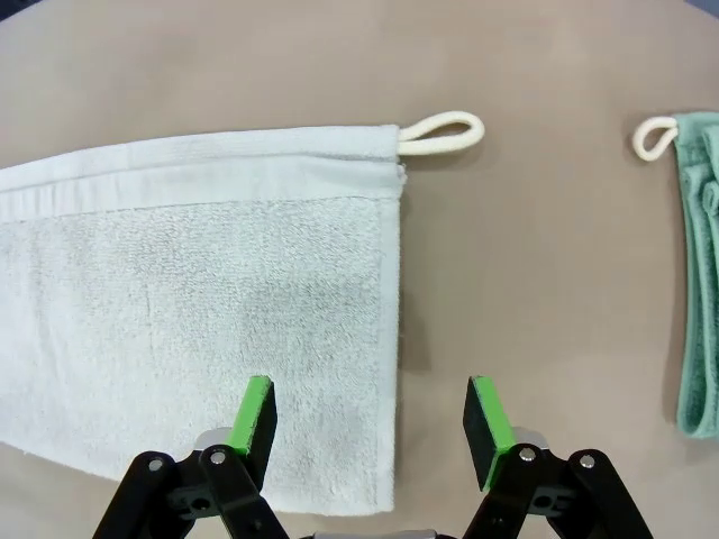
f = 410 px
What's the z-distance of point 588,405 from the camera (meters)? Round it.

0.18 m.

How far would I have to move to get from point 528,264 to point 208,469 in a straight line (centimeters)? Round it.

15 cm.

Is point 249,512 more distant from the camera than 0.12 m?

No.

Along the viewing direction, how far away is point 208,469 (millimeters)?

90 mm.

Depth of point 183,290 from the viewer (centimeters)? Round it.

18 cm.

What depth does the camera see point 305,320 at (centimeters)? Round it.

18 cm.

